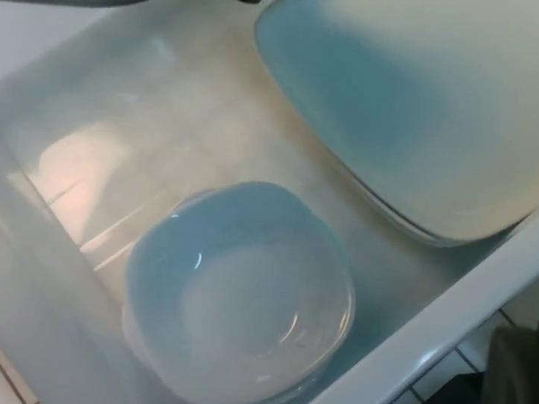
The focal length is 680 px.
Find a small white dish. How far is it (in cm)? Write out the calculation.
Location: (239, 289)
Endpoints: (159, 377), (318, 218)
Apparent size = sqrt((318 - 159)^2 + (377 - 218)^2) = 225 px
Actual size ≈ 12.9 cm
Distance = focal length * actual size / apparent size = 680 * 12.9 / 225 = 39.0 cm
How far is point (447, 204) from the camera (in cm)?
43.7
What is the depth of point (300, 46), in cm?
49.5
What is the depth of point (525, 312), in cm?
44.5
